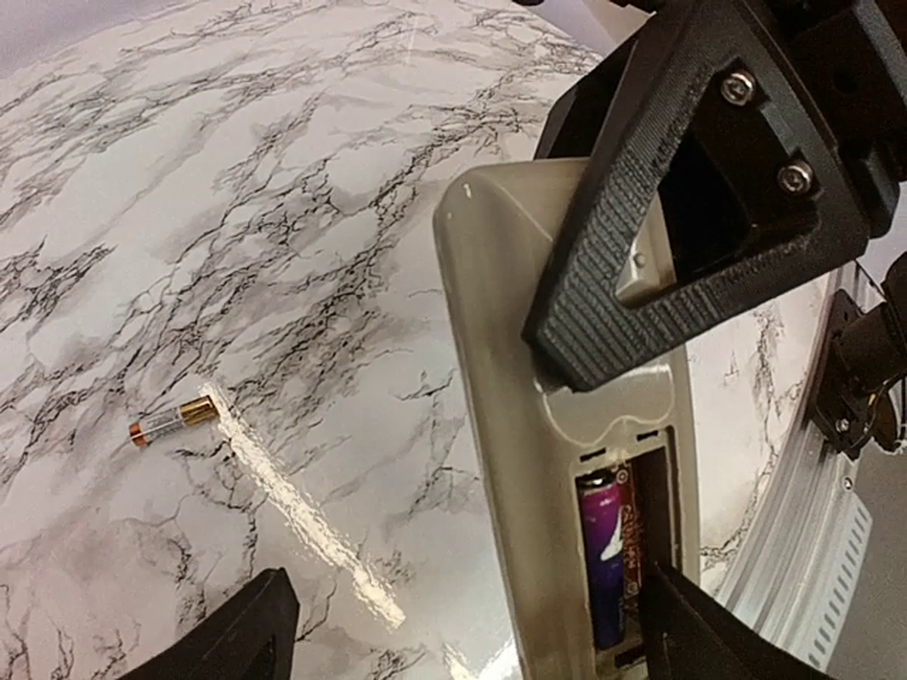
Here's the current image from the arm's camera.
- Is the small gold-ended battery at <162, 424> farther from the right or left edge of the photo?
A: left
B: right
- B
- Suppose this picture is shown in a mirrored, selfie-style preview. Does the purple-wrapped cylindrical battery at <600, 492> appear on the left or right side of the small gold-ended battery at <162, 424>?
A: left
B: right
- A
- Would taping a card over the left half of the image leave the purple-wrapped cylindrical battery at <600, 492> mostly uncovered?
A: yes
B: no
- A
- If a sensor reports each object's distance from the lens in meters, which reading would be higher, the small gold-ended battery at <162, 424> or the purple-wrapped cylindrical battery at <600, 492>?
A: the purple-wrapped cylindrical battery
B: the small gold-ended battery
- B
